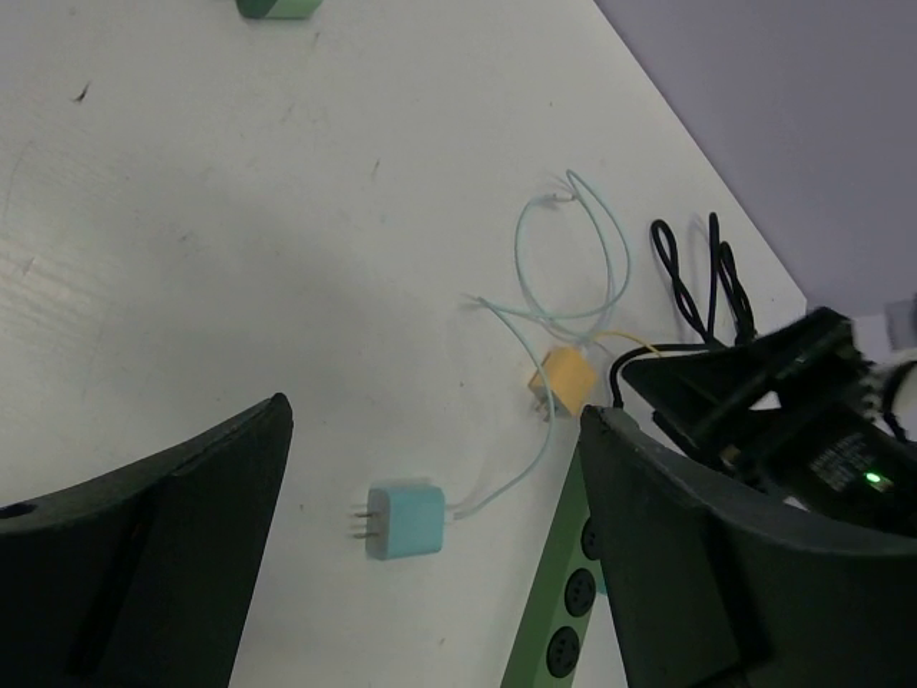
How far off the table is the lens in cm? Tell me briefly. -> The camera is at 31.5 cm.
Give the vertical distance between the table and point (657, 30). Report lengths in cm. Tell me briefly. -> Its height is 3.2 cm.
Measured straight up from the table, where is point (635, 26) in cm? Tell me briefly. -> It's 1.7 cm up.
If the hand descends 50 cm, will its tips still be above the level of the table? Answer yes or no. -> no
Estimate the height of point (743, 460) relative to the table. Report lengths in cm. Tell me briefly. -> Its height is 18.2 cm.
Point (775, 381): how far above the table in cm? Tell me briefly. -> It's 19.4 cm up.
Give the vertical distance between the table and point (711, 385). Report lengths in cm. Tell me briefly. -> Its height is 16.1 cm.
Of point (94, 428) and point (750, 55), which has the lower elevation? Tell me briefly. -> Point (94, 428) is lower.
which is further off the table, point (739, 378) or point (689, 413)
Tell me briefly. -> Point (739, 378) is higher.
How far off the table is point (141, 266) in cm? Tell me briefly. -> Its height is 0.0 cm.
